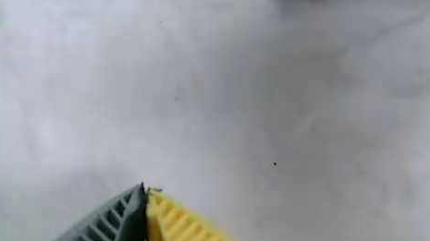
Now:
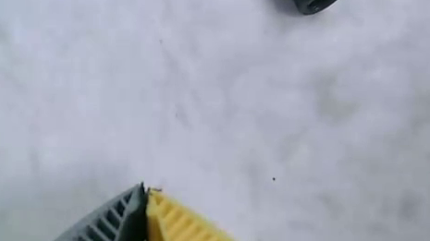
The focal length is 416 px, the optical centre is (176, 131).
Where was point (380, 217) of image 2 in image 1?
[383, 202]
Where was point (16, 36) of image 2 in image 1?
[12, 21]
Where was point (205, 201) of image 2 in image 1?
[207, 188]
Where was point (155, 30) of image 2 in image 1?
[154, 13]
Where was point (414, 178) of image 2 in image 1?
[418, 163]
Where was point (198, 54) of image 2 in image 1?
[198, 38]
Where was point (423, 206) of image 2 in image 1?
[426, 190]
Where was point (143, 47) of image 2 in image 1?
[142, 31]
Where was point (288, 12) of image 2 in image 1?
out of view
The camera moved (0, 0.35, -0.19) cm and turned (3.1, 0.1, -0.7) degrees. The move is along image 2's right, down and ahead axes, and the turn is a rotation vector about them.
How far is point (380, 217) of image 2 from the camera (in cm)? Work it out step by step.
Same point in image 1: (383, 202)
Lens distortion: small
With the camera's turn undone = (383, 202) rotated by (-3.1, -0.1, 0.7) degrees = (383, 228)
Shift in y = 228 - 217 = 11 px
Pixels from centre = 228 - 131 = 97 px
Depth = (focal length × move down - pixels from centre × move ahead) / shift = (416 × 0.35 - 97 × (-0.19)) / 11 = (145.6 - (-18.43)) / 11 = 164.03 / 11 = 14.9 cm
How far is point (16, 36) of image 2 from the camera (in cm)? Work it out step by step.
Same point in image 1: (12, 21)
Lens distortion: small
With the camera's turn undone = (12, 21) rotated by (-3.1, -0.1, 0.7) degrees = (14, 43)
Shift in y = 43 - 36 = 7 px, too small to triangulate
Depth ≈ 17.1 cm
